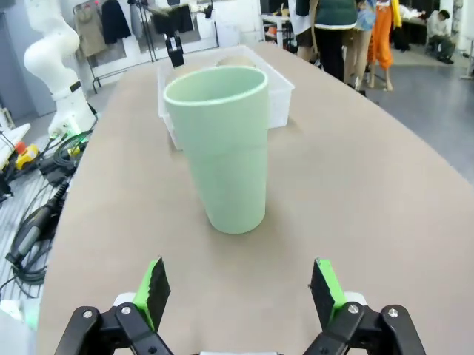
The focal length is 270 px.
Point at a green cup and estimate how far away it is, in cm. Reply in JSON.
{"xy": [222, 148], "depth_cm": 20.5}
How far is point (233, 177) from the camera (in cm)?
22.9
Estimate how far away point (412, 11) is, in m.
3.482
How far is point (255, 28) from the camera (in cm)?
379.5
